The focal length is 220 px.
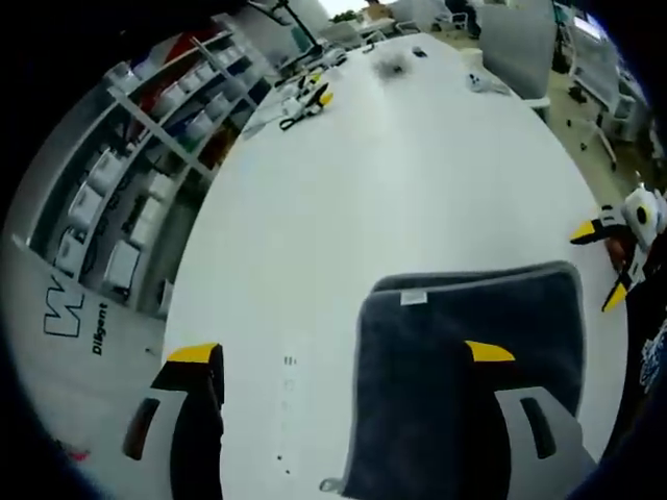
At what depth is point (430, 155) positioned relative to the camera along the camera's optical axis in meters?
0.38

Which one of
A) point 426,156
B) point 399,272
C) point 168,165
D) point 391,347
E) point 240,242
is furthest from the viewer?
point 168,165

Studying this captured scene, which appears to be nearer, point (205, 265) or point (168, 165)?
point (205, 265)

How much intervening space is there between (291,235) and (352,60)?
108.6 centimetres

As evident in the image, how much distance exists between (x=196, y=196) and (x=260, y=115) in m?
1.84

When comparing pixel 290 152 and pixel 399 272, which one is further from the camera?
pixel 290 152

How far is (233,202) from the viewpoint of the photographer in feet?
2.15

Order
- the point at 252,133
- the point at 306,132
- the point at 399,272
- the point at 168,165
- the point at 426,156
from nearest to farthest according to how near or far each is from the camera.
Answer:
the point at 399,272
the point at 426,156
the point at 306,132
the point at 252,133
the point at 168,165

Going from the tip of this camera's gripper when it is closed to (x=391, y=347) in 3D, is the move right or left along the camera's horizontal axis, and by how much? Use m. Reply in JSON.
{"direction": "right", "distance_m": 0.074}

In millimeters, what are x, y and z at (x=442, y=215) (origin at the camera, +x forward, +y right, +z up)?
(324, 168, 54)

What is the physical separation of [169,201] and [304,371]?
2.01 meters

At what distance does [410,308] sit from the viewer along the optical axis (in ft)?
0.91

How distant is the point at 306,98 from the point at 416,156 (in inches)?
26.33

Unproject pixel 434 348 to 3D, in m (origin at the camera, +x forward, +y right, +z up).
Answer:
(0.241, 0.122, -0.125)

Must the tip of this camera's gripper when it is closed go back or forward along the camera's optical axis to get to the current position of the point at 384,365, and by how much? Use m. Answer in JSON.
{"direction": "forward", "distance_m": 0.135}

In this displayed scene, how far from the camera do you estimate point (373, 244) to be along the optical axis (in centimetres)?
36.0

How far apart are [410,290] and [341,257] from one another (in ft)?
0.43

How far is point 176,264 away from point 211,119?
1887 mm

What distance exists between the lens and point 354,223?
39.6cm

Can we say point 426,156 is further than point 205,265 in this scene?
No

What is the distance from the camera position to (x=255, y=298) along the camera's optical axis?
1.401 feet

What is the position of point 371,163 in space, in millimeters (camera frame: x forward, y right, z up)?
(445, 73, 183)

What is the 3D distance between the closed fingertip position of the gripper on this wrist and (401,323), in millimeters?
181

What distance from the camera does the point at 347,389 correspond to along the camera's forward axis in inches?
10.74

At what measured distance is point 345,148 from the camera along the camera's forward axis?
0.51m

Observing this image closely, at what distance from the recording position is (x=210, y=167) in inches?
83.26

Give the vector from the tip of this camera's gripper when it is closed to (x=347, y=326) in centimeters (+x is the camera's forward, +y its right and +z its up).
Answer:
(19.4, 1.8, -6.5)
